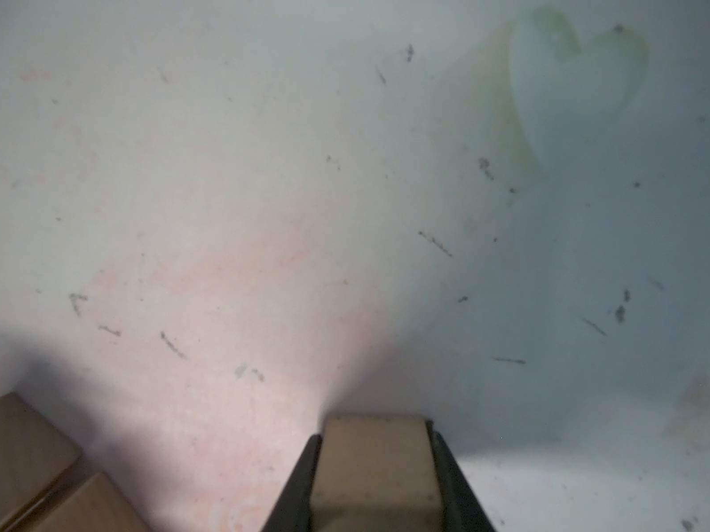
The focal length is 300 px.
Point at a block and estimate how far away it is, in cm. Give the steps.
Location: (377, 490)
Opposite edges: (315, 473), (435, 473)
Size in the image = 435 - 315 = 120 px
True size: about 3.0 cm
Distance = focal length * true size / size in the image = 300 * 3.0 / 120 = 7.5 cm
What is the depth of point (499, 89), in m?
0.074
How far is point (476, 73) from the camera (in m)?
0.073
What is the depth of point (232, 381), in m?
0.094
